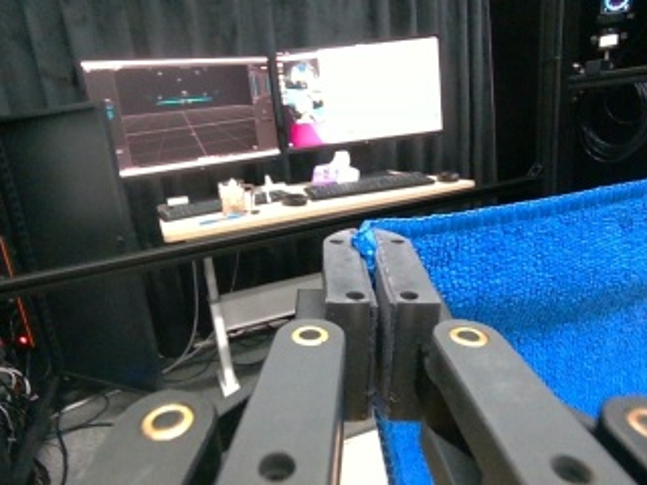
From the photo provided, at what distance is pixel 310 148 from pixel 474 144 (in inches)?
47.38

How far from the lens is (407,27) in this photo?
213.2 centimetres

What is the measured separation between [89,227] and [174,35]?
87.5 centimetres

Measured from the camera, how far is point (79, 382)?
179.7 cm

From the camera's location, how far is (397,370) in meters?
0.081

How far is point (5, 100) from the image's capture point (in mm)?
1590

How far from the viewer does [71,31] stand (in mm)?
1629

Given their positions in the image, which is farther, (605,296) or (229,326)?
(229,326)

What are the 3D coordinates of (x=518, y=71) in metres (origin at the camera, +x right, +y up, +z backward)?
(0.584, 0.512, -1.313)

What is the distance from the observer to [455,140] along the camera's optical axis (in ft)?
7.845

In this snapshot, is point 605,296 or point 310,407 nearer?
point 310,407

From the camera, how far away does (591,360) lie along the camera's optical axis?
0.183 metres

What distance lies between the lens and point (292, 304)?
5.759ft

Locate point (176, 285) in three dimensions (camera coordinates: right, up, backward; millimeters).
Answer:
(-637, -189, -1900)

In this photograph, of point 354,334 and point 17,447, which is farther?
point 17,447

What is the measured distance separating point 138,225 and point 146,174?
0.485 meters

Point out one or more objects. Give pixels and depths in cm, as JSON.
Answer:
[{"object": "keyboard", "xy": [366, 182], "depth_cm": 152.5}]

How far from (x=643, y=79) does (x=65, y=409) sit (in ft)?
7.200
